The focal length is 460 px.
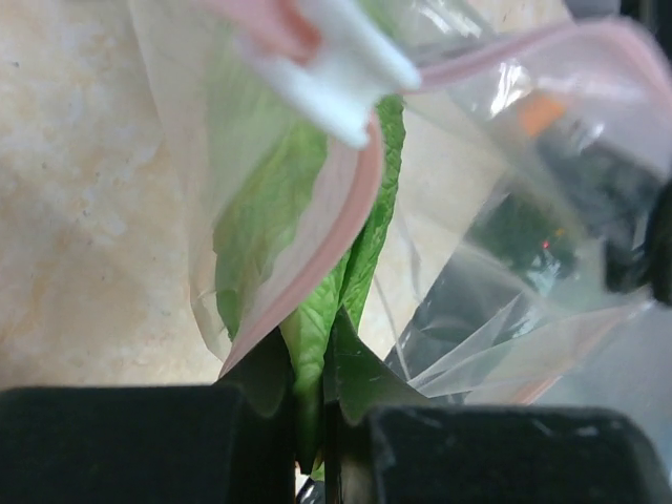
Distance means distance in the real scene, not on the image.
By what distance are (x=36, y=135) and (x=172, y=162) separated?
8.8 centimetres

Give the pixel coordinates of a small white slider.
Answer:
(339, 63)

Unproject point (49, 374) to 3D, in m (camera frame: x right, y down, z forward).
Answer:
(-0.186, 0.079, 0.283)

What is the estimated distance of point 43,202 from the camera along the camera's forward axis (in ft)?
0.941

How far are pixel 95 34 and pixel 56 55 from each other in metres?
0.031

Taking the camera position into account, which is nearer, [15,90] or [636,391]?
[15,90]

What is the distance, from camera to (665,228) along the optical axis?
0.075 metres

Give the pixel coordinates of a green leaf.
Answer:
(323, 315)

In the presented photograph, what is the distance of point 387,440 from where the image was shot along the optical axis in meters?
0.035

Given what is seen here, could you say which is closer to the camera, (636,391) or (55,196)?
(55,196)

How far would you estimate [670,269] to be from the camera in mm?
75

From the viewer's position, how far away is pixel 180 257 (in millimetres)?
328

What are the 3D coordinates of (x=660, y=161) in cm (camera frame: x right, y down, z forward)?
(5.7, -1.6, 8.1)

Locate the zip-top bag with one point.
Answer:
[491,243]

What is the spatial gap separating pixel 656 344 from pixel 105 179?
0.692m

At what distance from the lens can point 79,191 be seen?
0.297m

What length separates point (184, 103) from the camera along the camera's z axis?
0.335m

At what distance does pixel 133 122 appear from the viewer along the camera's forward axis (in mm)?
317

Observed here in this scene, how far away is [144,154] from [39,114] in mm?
69

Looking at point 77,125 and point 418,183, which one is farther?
point 418,183
